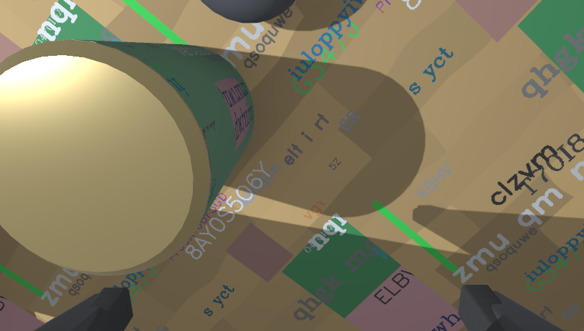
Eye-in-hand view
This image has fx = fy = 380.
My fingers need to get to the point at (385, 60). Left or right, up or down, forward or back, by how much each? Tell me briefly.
0.047m right, 0.058m up and 0.128m forward, relative to the hand.
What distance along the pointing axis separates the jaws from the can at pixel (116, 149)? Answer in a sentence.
The can at pixel (116, 149) is 0.020m ahead.
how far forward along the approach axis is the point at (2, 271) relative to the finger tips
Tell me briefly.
The point at (2, 271): 0.134m.
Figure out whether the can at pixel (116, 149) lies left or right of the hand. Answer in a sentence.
The answer is left.
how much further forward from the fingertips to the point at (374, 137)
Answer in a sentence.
That'd be 0.129m.
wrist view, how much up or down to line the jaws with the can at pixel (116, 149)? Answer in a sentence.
You need 0.035m up.
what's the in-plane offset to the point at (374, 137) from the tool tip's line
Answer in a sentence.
Adjust 0.045m right and 0.015m up.
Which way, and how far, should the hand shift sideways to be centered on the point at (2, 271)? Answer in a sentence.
That's 0.195m left.
